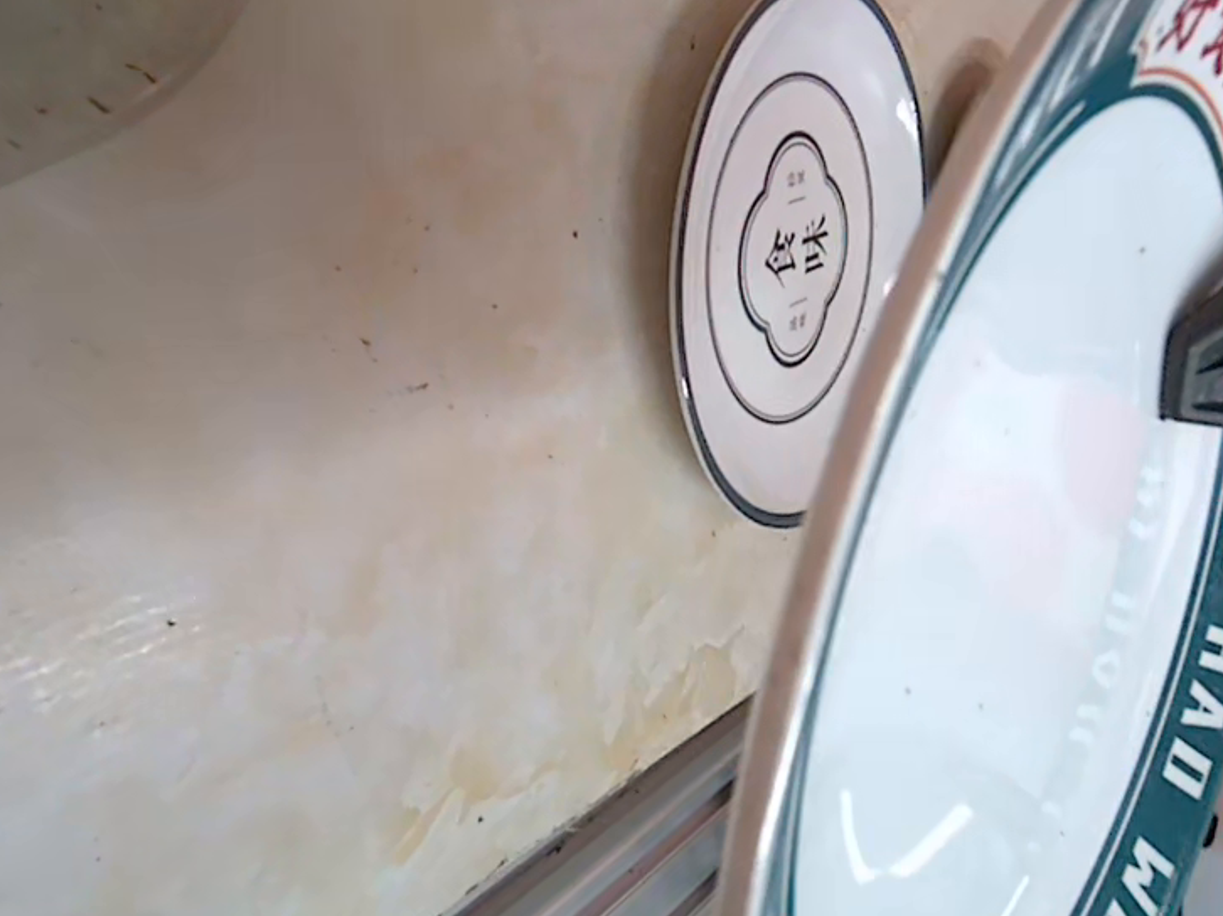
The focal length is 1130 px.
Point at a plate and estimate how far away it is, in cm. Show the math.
Position in the image: (801, 159)
Edges: (697, 453), (872, 3)
Size in the image = sqrt((872 - 697)^2 + (453 - 3)^2) = 483 px
True size: about 17.3 cm
Distance from the camera = focal length * true size / size in the image = 1130 * 17.3 / 483 = 40.5 cm
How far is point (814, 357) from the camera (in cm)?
43.5
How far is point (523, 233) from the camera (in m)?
0.299
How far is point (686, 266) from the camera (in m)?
0.332
